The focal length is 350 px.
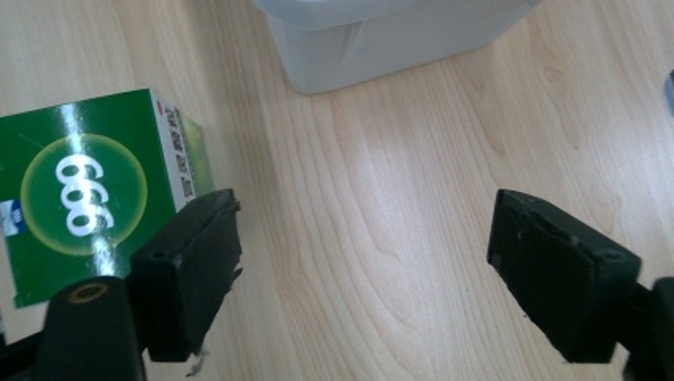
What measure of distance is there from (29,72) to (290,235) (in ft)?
0.67

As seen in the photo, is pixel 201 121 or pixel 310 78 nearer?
pixel 310 78

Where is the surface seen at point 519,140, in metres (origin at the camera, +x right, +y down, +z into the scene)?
(0.133, -0.036, 0.251)

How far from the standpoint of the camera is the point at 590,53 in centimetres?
26.0

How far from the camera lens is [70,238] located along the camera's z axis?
0.15m

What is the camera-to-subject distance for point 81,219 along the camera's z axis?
151mm

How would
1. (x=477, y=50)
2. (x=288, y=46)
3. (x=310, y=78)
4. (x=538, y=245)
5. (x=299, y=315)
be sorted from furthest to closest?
(x=477, y=50) → (x=299, y=315) → (x=310, y=78) → (x=288, y=46) → (x=538, y=245)

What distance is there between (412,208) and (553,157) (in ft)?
0.37

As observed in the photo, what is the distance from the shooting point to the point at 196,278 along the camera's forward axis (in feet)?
0.23

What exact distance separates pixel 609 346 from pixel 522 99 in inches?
8.93

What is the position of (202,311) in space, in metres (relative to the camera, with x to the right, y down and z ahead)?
(-0.029, 0.026, 0.074)

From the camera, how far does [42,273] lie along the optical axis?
149 millimetres

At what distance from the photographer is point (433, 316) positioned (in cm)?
23.8

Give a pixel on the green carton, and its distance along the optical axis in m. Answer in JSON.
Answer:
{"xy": [86, 197], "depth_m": 0.152}

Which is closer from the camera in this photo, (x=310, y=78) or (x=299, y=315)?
(x=310, y=78)

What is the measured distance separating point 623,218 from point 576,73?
11.4 centimetres

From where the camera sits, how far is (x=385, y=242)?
23.8 cm

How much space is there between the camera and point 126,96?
0.16m
